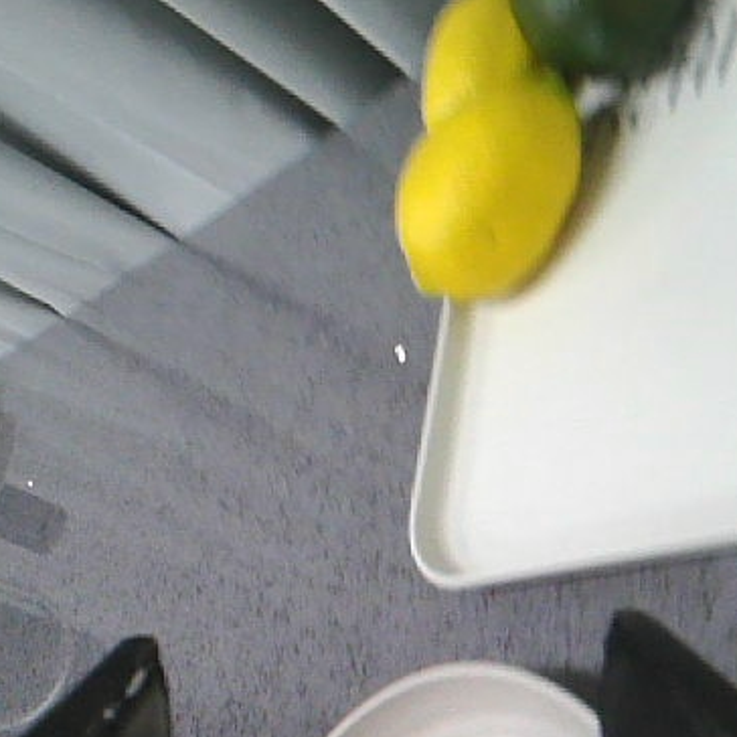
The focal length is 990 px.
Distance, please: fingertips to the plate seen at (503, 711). The plate seen at (503, 711) is 18.3 cm away.
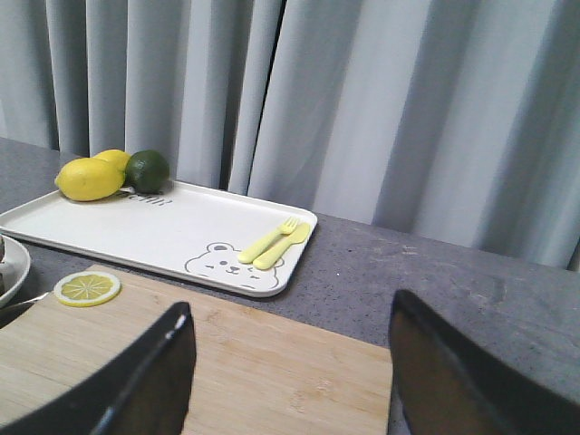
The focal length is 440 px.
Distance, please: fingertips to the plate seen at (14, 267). The plate seen at (14, 267) is 42.7 cm away.
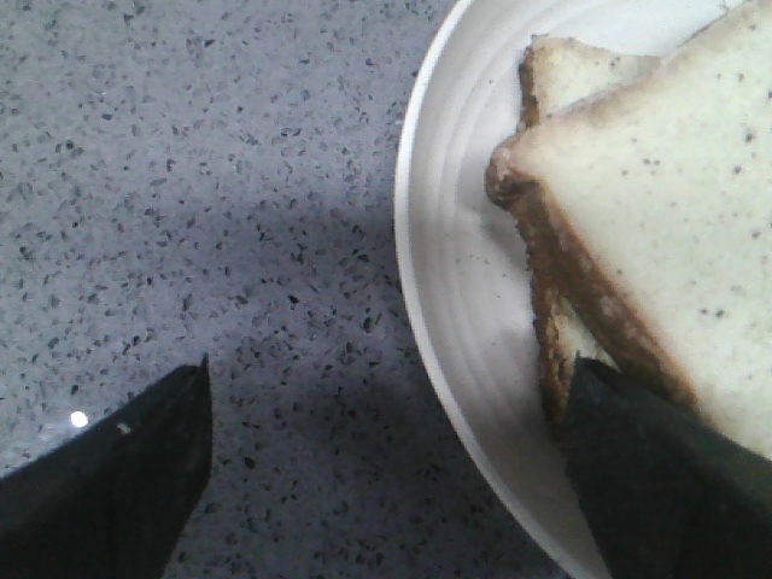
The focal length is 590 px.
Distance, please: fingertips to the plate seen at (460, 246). The plate is 6.0 cm away.
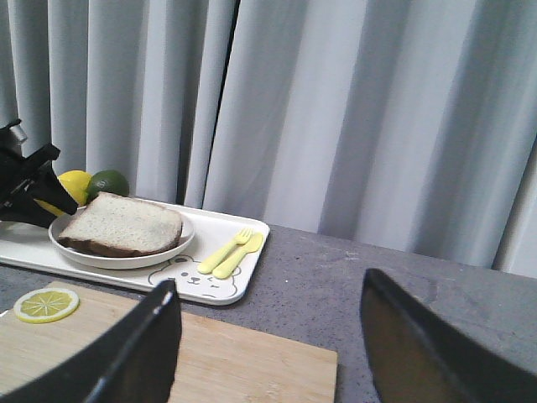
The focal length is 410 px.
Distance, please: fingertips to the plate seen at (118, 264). The plate is 45.0 cm away.
